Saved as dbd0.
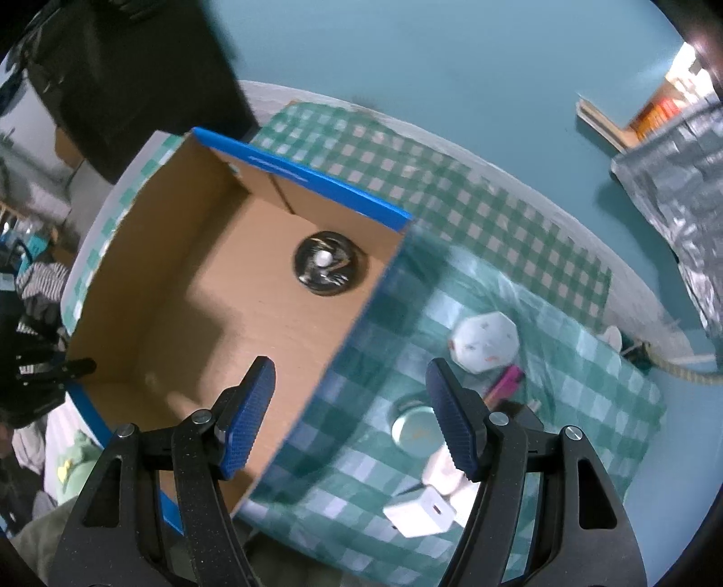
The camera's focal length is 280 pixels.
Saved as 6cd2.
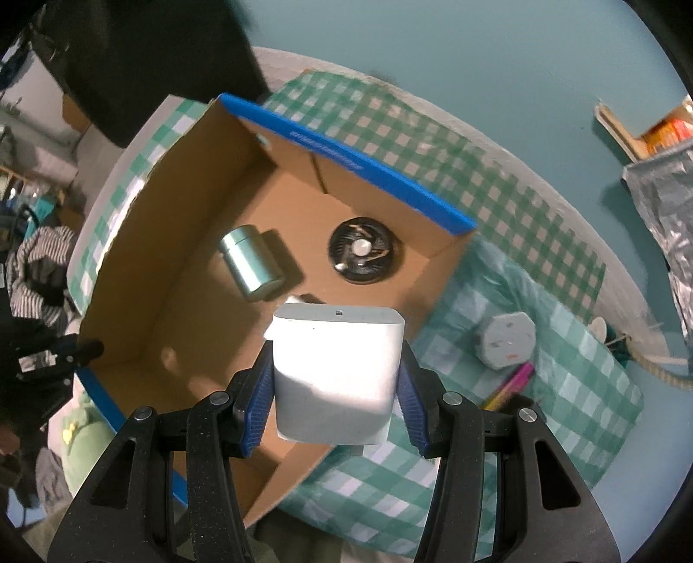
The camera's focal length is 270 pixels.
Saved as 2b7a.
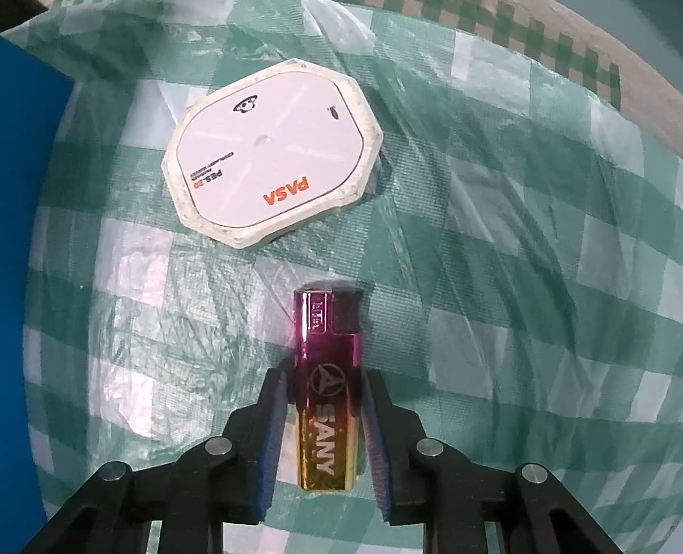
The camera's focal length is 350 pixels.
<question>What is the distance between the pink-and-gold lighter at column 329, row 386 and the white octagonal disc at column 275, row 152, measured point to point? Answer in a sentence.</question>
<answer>Measured point to point, the pink-and-gold lighter at column 329, row 386 and the white octagonal disc at column 275, row 152 are 3.0 inches apart.</answer>
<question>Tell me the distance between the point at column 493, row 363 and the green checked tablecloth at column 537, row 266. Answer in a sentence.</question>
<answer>As the crow flies, the point at column 493, row 363 to the green checked tablecloth at column 537, row 266 is 1.7 inches.</answer>
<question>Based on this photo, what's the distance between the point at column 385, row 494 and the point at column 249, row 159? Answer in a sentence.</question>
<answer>The point at column 385, row 494 and the point at column 249, row 159 are 3.8 inches apart.</answer>
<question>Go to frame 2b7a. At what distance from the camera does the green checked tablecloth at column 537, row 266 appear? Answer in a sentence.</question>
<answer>The scene depth at the green checked tablecloth at column 537, row 266 is 4.9 inches.</answer>
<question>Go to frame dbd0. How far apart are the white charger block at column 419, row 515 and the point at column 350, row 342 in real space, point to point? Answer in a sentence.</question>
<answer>The 3D distance between the white charger block at column 419, row 515 and the point at column 350, row 342 comes to 7.2 inches.</answer>
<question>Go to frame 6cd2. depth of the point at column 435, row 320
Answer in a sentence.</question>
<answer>Measured from the camera, the point at column 435, row 320 is 9.7 inches away.</answer>
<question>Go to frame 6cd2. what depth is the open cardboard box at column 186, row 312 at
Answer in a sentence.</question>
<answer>From the lens, the open cardboard box at column 186, row 312 is about 10.6 inches away.</answer>
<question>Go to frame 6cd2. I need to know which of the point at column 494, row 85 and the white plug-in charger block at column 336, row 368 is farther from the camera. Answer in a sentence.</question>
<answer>Between the white plug-in charger block at column 336, row 368 and the point at column 494, row 85, the one that lies farther from the camera is the point at column 494, row 85.</answer>
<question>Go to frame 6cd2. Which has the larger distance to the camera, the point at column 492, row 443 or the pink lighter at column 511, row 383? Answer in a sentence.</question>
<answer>Between the pink lighter at column 511, row 383 and the point at column 492, row 443, the one that lies farther from the camera is the pink lighter at column 511, row 383.</answer>
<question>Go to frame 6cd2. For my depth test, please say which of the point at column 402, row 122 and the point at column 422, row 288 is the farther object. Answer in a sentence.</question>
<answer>Seen from the camera, of the point at column 402, row 122 and the point at column 422, row 288 the further one is the point at column 402, row 122.</answer>
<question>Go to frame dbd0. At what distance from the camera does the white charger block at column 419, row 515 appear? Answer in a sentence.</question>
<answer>The white charger block at column 419, row 515 sits 7.2 inches from the camera.</answer>
